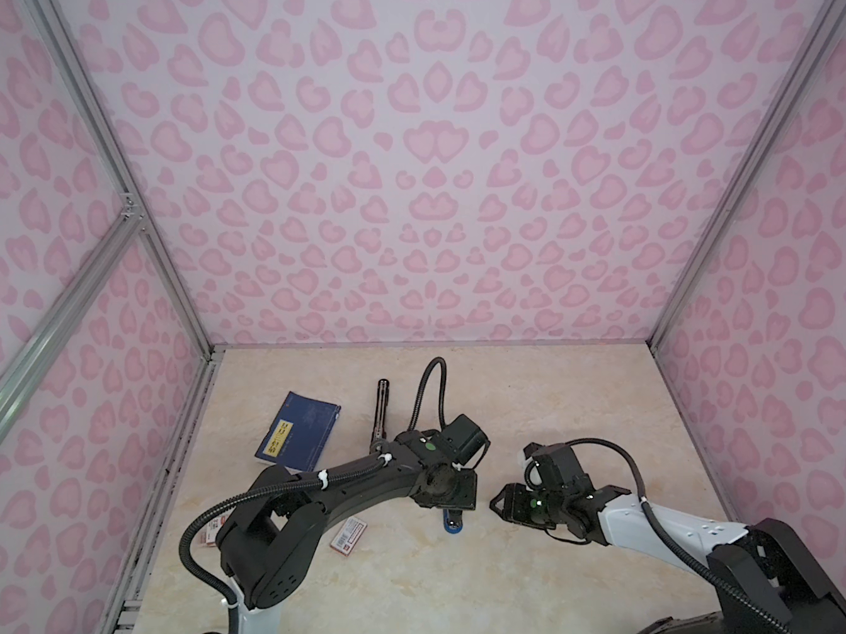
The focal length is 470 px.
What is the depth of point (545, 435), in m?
1.06
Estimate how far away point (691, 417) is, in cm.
114.4
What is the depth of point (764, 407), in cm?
92.5
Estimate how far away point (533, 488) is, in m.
0.81
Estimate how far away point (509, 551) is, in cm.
89.1
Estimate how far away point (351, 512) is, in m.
0.56
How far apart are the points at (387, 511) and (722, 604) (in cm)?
58.6
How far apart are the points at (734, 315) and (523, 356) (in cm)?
45.6
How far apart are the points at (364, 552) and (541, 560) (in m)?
0.33
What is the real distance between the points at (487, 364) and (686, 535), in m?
0.72
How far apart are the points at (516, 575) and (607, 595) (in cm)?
16.3
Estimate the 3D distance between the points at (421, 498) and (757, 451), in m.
0.69
